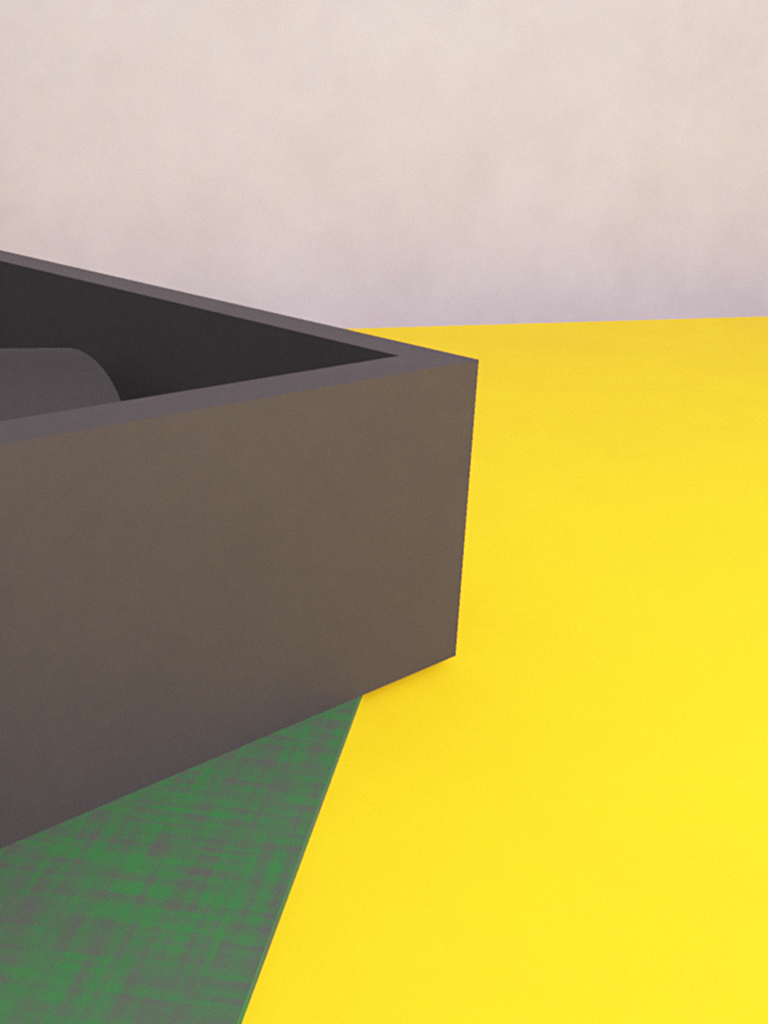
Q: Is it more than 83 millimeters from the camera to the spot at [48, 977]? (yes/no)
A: Yes
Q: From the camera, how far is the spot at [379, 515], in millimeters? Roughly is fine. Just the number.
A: 292
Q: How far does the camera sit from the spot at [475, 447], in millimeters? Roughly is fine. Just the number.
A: 526
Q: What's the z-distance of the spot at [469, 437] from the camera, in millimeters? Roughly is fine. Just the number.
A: 309
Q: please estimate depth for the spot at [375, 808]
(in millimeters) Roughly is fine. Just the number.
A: 262
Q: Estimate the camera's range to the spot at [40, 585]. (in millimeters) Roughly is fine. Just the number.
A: 229
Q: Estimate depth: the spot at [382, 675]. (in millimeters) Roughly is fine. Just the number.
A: 307
